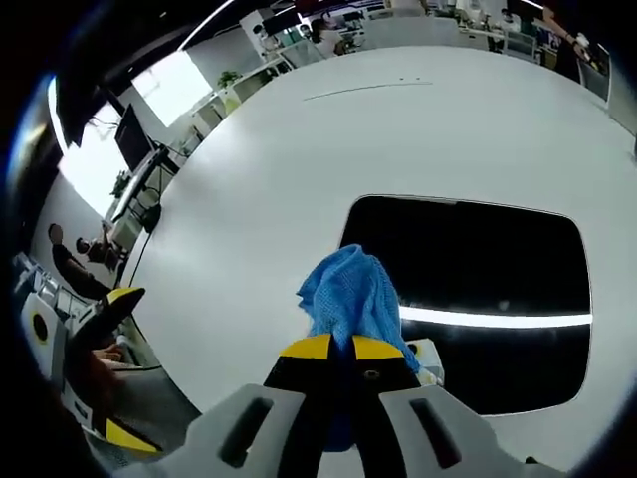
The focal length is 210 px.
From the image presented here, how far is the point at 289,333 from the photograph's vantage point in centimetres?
15.9

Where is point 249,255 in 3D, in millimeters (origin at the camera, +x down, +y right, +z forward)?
(14, -87, 219)

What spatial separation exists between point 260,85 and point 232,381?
4333 mm

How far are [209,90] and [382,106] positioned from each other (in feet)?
17.144

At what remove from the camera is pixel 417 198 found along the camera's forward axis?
17.6cm

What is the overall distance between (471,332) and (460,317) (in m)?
0.014

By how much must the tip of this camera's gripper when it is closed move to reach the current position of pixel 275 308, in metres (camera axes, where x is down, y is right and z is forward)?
(0.003, -0.059, 0.048)

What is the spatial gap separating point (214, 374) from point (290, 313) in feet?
0.371

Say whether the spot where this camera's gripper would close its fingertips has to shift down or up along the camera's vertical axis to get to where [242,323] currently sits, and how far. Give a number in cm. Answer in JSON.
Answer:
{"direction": "down", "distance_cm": 2.2}

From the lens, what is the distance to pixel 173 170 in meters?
0.698

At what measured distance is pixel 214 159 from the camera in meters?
0.445

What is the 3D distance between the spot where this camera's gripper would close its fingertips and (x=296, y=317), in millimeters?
53

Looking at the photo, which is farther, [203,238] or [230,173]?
[230,173]

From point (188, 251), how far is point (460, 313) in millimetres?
351

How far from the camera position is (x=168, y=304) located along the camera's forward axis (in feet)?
0.780

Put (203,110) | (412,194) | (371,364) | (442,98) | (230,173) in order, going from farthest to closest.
(203,110)
(230,173)
(442,98)
(412,194)
(371,364)

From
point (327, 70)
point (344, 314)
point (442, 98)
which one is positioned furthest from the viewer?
point (327, 70)

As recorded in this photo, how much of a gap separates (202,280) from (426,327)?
25.2cm

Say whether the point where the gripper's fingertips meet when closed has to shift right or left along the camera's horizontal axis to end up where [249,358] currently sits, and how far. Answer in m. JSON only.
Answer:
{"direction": "left", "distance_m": 0.083}

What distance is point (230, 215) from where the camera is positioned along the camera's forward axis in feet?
0.900

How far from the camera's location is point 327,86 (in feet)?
1.490

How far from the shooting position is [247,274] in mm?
207

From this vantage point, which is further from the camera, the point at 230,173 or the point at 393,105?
the point at 230,173

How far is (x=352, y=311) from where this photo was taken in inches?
4.37

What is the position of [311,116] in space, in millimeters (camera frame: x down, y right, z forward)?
(-251, -35, 361)

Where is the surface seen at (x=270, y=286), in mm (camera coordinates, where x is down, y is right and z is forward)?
(41, -55, 189)

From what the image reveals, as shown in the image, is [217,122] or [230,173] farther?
[217,122]
